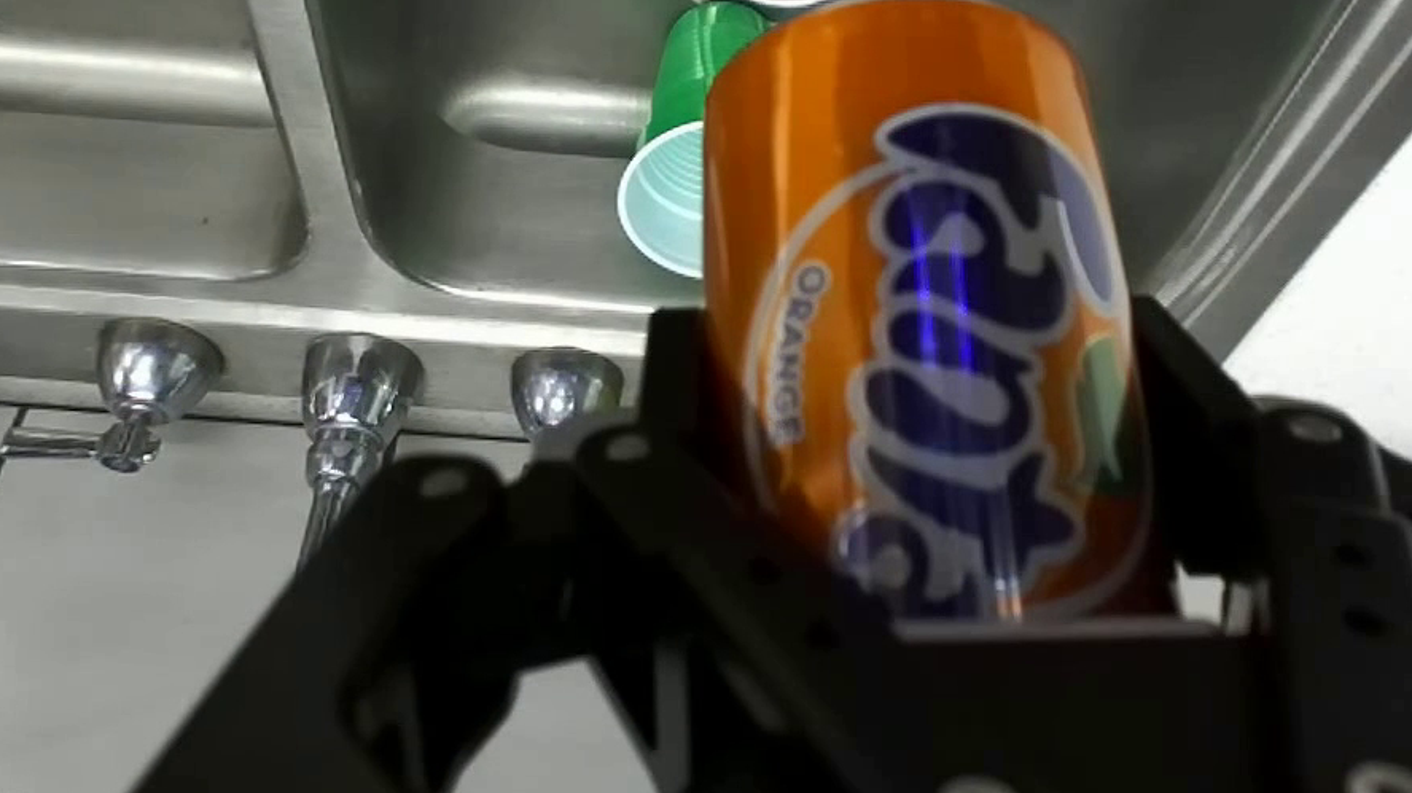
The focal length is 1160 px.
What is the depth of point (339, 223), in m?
0.513
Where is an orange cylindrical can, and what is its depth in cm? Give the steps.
Location: (925, 279)
Edge pixels: (710, 346), (1127, 289)
Size in the image = √((1127 − 710)² + (346 − 289)²) = 421 px
Physical size ≈ 5.1 cm
Depth = focal length × physical size ÷ size in the image = 1160 × 5.1 ÷ 421 = 14.1 cm
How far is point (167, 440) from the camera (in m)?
0.643
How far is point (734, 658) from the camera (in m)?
0.089
